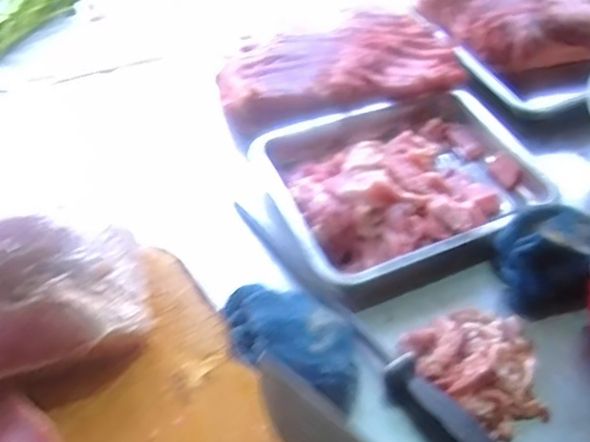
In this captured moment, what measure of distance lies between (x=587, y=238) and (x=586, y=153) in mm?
226

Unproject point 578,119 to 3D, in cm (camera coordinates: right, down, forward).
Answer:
(37.7, -13.5, 77.5)

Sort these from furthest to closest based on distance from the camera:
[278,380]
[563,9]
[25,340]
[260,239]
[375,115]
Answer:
[563,9], [375,115], [260,239], [25,340], [278,380]

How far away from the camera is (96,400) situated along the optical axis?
466 millimetres

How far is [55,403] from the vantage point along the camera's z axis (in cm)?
46.1

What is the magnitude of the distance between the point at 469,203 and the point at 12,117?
591mm

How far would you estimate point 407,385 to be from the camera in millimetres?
534

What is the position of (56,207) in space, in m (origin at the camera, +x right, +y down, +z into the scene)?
(-0.277, -0.018, 0.808)

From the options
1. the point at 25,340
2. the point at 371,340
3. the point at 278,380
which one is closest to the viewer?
the point at 278,380

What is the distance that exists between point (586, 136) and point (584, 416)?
16.02 inches

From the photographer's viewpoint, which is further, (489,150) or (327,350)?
(489,150)

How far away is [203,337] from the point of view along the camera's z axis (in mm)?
509

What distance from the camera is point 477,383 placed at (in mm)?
541

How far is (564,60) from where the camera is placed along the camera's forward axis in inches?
37.12

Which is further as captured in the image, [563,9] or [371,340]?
[563,9]

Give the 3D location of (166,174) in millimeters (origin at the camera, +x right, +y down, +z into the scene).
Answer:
(-159, -61, 842)

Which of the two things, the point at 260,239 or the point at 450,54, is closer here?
the point at 260,239

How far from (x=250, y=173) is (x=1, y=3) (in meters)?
0.54

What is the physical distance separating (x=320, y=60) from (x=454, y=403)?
51.5cm

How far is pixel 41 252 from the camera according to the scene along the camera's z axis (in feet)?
1.54

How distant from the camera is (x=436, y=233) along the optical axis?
659mm

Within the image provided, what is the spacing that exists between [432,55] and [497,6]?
19.1cm

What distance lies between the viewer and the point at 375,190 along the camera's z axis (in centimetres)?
66.8
